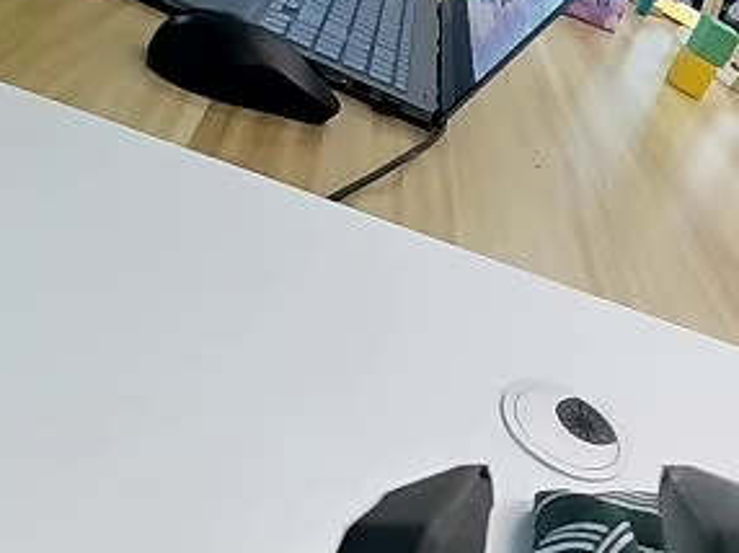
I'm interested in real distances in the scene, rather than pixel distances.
Prompt: What is the distance between the spot at pixel column 636, row 138 and the spot at pixel column 577, row 60, measured point to point?
Response: 168 millimeters

Prompt: What distance separates the spot at pixel column 696, row 83 from the camera?
Response: 957 millimeters

Prompt: Give me the range from the camera to the spot at pixel column 657, row 324.
Response: 411 millimeters

Prompt: What's the depth of the spot at pixel column 636, row 138 in this frame?
Response: 729 millimeters

Prompt: Which is nearer to the camera, would you say: the spot at pixel column 19, row 65 or the spot at pixel column 652, row 117?
Response: the spot at pixel column 19, row 65

Prompt: Which object has the greater depth, the spot at pixel column 577, row 60 or the spot at pixel column 440, row 177?
Response: the spot at pixel column 577, row 60

